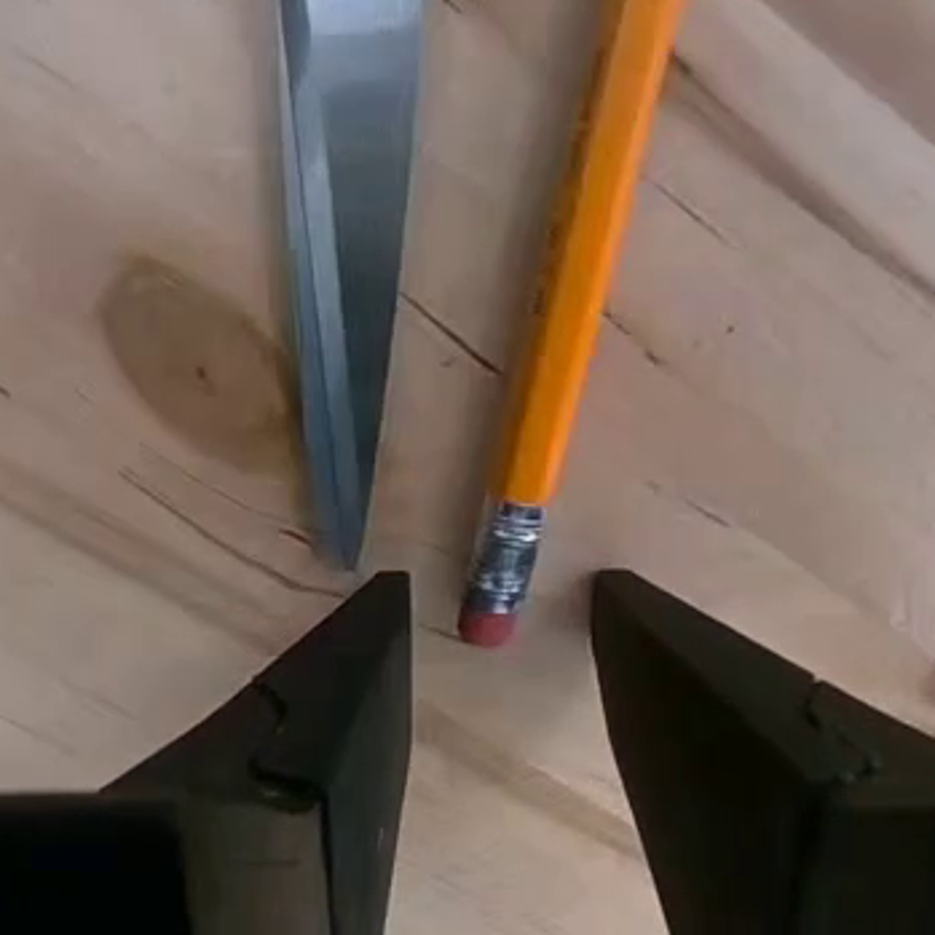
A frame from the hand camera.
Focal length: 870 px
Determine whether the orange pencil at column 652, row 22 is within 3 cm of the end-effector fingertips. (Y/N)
N
